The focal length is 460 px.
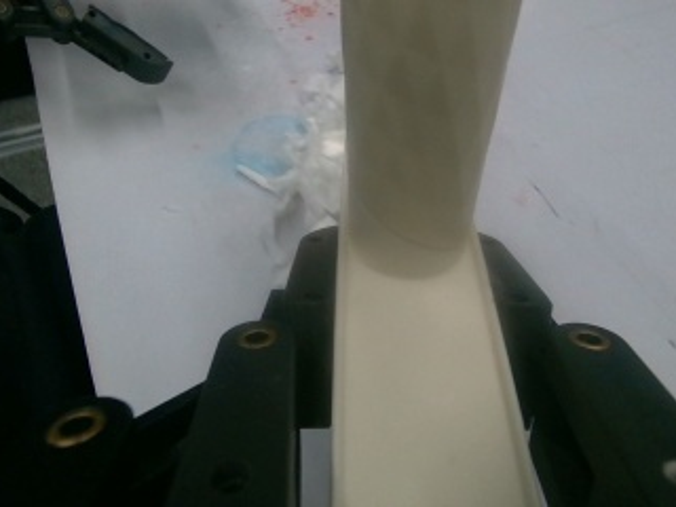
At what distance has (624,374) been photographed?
6.2cm

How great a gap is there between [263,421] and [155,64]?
0.216 m

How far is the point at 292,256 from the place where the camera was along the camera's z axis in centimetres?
19.6

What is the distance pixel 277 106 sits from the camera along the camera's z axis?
0.252 metres

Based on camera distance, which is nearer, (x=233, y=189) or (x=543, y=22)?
(x=233, y=189)

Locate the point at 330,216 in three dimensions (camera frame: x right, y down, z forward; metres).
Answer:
(-0.003, -0.017, 0.206)

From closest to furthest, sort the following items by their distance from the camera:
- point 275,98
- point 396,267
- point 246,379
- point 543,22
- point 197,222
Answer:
1. point 246,379
2. point 396,267
3. point 197,222
4. point 275,98
5. point 543,22

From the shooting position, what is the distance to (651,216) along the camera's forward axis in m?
0.212

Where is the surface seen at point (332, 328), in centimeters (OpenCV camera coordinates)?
(-0.1, 1.3, 8.0)

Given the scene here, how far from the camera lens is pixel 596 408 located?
56 millimetres

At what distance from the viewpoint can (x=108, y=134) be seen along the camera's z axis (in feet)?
0.780

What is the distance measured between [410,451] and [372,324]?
2.2 cm

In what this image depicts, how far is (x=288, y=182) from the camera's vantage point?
0.721 ft

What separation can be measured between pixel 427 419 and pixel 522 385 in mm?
20

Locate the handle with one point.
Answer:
[427,117]

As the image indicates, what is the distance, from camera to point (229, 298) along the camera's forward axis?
7.30 inches

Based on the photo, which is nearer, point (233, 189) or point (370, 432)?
point (370, 432)

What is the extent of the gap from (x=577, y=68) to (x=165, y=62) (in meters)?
0.241
